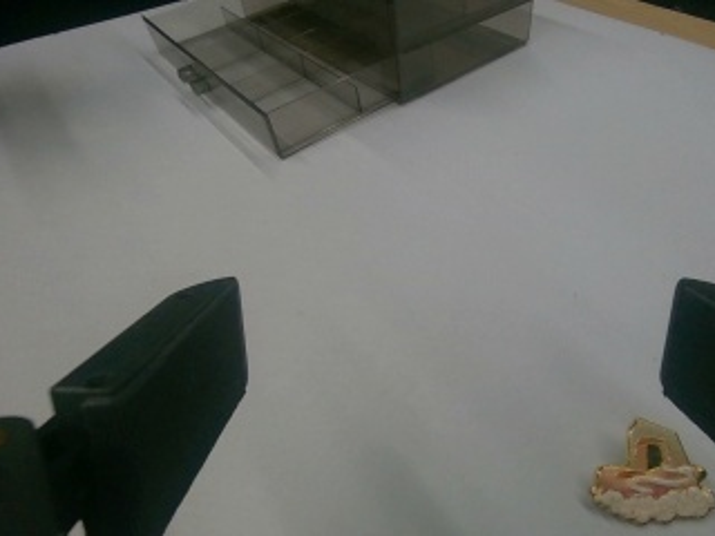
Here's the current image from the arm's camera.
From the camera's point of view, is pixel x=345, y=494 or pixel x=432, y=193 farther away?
Pixel x=432, y=193
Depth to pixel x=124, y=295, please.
9.5 inches
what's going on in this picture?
a gripper's two dark jaws are open over a white surface, with a small gold, pink and white badge-like piece at the lower right and a see-through smoky plastic drawer unit at the top.
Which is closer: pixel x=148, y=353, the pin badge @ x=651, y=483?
Pixel x=148, y=353
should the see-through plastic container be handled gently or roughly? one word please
gently
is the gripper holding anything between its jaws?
no, there's nothing gripped between the jaws.
